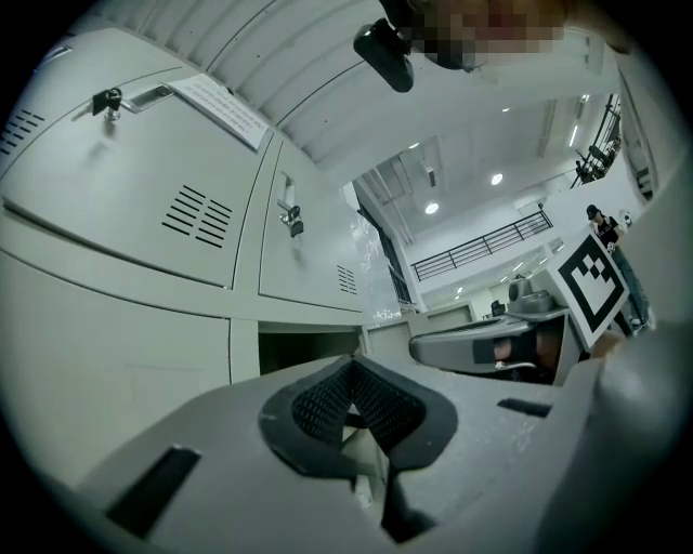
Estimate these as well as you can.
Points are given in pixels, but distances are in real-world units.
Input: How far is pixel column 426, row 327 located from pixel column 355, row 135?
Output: Approx. 1.537m.
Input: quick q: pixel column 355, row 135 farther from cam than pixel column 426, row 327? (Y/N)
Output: Y.
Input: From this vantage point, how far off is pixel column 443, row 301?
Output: Approx. 5.672m.
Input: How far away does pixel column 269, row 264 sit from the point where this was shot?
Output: Approx. 0.199m.
